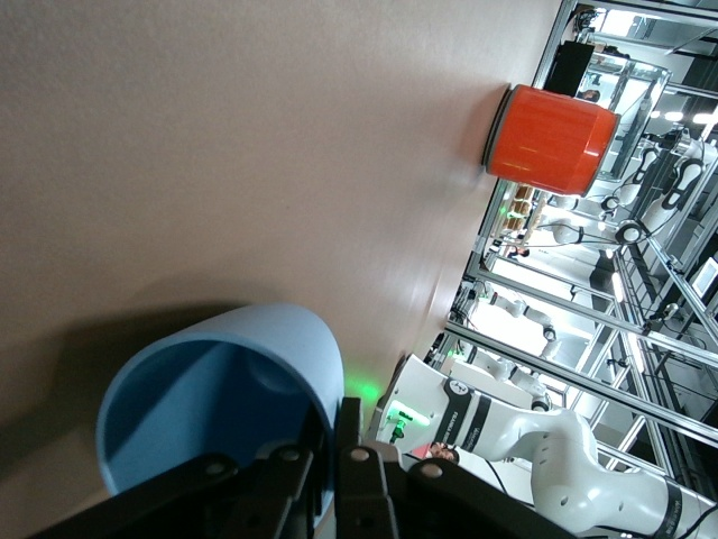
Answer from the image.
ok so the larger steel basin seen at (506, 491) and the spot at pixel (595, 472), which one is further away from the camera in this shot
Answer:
not visible
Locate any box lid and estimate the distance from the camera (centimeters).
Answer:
no box lid in this image
